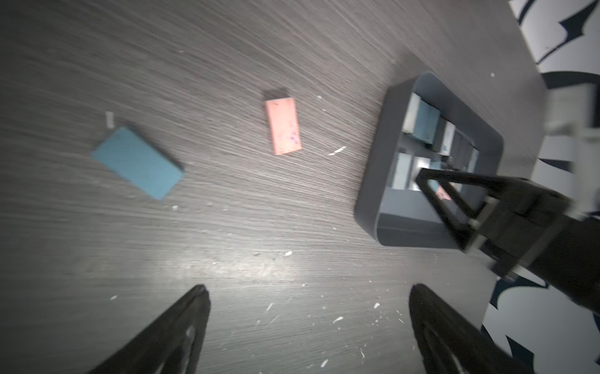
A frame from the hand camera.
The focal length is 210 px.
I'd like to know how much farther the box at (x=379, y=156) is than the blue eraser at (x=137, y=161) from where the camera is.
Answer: About 9.9 cm.
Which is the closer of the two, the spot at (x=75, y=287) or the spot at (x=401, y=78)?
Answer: The spot at (x=75, y=287).
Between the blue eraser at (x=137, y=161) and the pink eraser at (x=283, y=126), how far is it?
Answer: About 10.8 cm.
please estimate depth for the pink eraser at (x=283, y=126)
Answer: About 18.5 cm.
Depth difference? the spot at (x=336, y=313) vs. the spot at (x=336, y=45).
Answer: About 7.0 cm.
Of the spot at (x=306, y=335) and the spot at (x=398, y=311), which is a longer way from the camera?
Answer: The spot at (x=398, y=311).
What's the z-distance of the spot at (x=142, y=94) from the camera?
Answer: About 14.2 cm.
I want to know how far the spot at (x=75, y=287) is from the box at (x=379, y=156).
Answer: About 27.6 cm.
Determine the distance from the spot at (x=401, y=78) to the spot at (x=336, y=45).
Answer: About 10.4 cm.
